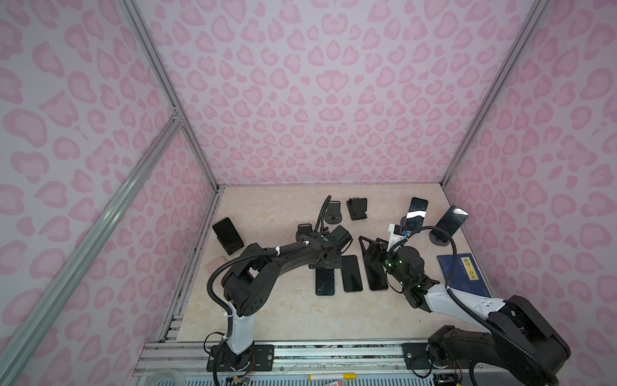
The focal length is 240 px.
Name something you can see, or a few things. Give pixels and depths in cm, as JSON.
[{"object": "black phone", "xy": [351, 271], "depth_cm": 92.9}, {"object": "round stand", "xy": [435, 240], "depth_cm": 102.6}, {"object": "black phone", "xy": [416, 212], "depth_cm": 102.7}, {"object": "black phone left side", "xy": [227, 236], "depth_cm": 92.3}, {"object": "black phone", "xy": [451, 220], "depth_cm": 94.2}]
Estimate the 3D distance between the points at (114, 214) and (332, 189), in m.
0.853
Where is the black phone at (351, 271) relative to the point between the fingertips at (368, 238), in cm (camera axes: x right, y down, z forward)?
-5.1, 14.0, 7.3
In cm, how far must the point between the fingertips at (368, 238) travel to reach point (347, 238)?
13.1
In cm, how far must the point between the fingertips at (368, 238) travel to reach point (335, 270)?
18.6
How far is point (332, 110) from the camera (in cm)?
97.1
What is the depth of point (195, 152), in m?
1.064
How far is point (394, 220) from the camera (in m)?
1.094
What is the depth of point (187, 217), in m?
1.032
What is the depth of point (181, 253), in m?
0.991
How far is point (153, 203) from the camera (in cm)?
82.5
